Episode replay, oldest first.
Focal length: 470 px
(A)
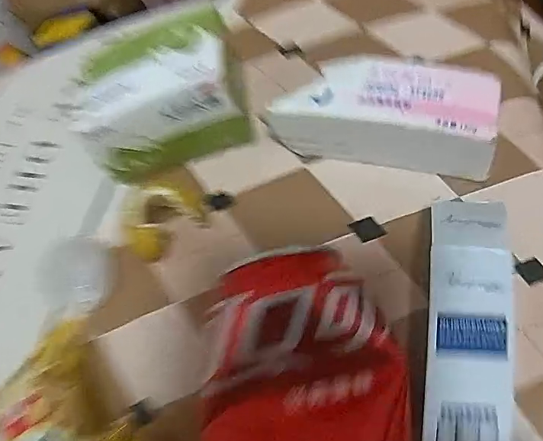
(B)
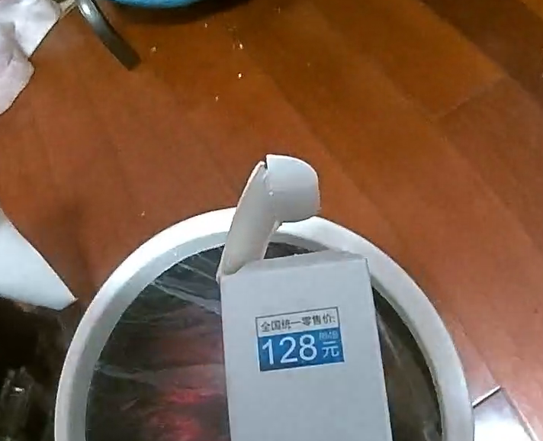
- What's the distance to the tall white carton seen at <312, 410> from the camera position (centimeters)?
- 8.7 cm.
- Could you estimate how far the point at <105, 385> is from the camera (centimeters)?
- 28.0 cm.
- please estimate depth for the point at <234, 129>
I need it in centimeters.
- 62.4 cm.
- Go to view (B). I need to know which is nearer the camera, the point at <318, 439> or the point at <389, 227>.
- The point at <318, 439>.
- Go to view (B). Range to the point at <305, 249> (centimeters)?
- 23.8 cm.
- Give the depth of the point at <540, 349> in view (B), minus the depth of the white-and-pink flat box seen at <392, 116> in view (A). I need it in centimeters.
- 19.0 cm.
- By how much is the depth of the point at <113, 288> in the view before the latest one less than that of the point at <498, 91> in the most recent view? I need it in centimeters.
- 26.4 cm.
